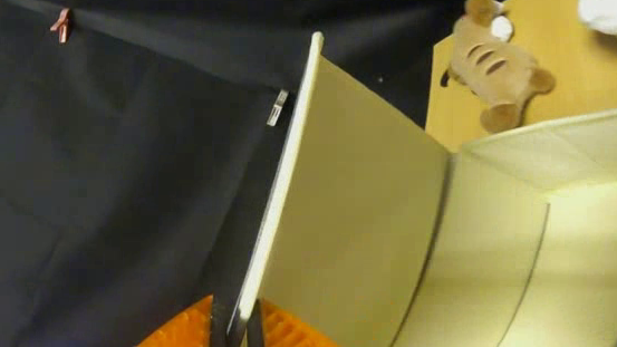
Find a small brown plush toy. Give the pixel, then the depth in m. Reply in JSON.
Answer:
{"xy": [498, 66], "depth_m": 0.436}

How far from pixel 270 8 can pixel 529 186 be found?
2.306 ft

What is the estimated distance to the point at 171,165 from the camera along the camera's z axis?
927mm

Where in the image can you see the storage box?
(565, 235)

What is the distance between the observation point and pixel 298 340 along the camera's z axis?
110 mm

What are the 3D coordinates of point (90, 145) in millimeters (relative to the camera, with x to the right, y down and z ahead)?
(-596, -82, 879)

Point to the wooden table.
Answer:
(615, 68)

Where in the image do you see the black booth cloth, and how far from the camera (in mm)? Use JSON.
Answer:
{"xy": [51, 180], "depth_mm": 839}

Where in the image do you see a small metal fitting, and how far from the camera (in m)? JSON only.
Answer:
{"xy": [277, 108], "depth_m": 1.003}

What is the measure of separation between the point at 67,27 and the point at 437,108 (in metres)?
1.098

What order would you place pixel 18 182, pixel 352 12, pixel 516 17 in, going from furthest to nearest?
pixel 18 182, pixel 352 12, pixel 516 17

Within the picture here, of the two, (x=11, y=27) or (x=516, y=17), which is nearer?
(x=516, y=17)

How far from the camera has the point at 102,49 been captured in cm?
91.2

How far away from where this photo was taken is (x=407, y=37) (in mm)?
743

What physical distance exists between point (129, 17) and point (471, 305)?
110.1 centimetres

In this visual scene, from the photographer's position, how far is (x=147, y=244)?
88.8 cm

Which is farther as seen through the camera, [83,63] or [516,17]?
[83,63]

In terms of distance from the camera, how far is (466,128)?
1.904ft

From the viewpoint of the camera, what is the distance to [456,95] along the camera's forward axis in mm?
629

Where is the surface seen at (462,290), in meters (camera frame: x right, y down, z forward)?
(0.131, 0.110, 0.270)

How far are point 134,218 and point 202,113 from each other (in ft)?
1.248

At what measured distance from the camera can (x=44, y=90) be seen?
0.856 metres
